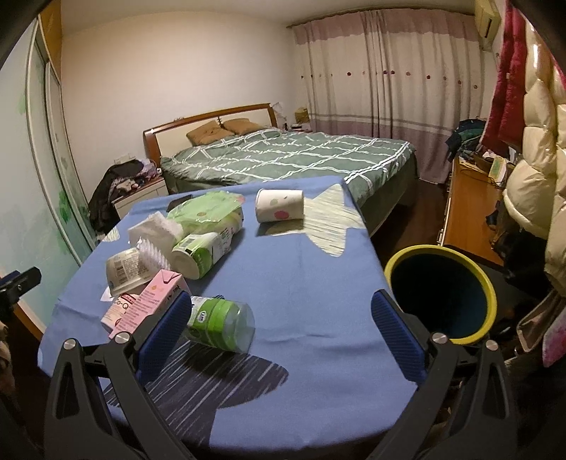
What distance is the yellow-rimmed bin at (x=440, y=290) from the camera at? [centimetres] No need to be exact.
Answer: 37 centimetres
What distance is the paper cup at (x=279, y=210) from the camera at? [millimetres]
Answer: 388 millimetres
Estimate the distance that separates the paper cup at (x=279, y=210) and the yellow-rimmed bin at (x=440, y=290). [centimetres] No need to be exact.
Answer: 39 centimetres
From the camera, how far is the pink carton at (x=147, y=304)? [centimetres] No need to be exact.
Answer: 20 centimetres
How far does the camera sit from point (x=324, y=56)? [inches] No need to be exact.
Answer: 97 inches
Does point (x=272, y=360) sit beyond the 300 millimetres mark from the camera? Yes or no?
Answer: no
